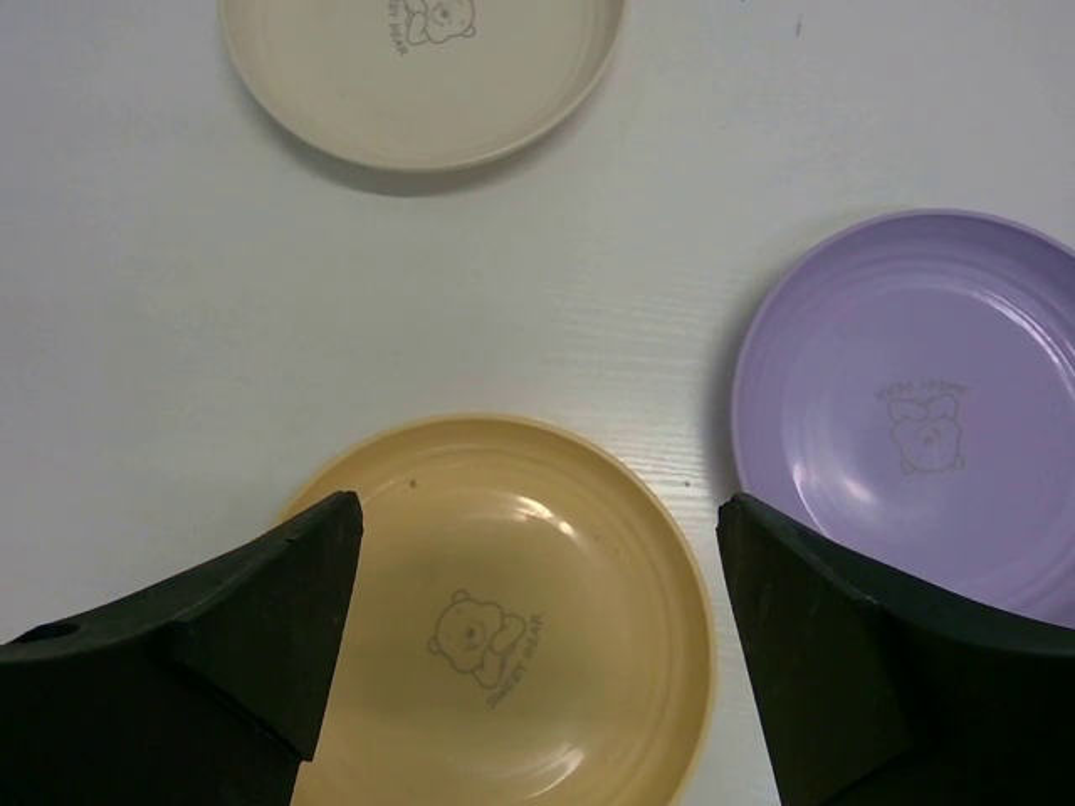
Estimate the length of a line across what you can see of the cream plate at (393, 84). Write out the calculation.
Physical span ≈ 16.5 cm
Edge pixels: (247, 85), (593, 85)
Span in the image = 593 - 247 = 346 px
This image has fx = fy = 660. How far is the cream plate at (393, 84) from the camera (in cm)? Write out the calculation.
Distance = focal length × physical span / span in the image = 660 × 16.5 / 346 = 31.5 cm
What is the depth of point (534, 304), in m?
0.315
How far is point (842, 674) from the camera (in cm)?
8.9
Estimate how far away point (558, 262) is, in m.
0.318
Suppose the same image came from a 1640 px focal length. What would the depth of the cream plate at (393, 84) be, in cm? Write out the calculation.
Distance = focal length × physical span / span in the image = 1640 × 16.5 / 346 = 78.2 cm
